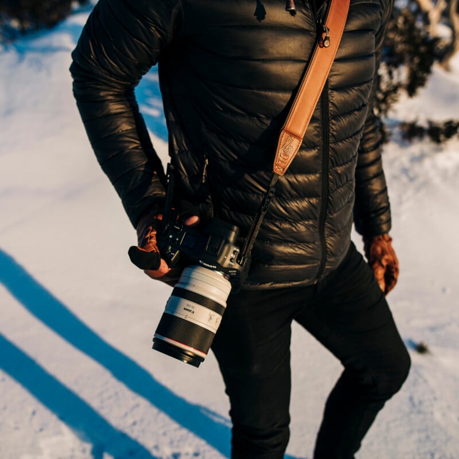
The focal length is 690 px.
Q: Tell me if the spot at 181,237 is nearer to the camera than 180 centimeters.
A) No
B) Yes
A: B
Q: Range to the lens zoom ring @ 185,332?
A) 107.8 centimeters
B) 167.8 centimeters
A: A
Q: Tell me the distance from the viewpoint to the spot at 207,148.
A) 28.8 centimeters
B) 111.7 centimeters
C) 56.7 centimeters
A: B
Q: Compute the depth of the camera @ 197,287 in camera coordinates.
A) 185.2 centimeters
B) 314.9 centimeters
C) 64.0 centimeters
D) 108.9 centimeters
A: D
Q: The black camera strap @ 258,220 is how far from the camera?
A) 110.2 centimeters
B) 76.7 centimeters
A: A
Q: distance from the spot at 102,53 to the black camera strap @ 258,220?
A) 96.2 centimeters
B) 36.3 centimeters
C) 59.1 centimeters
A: B
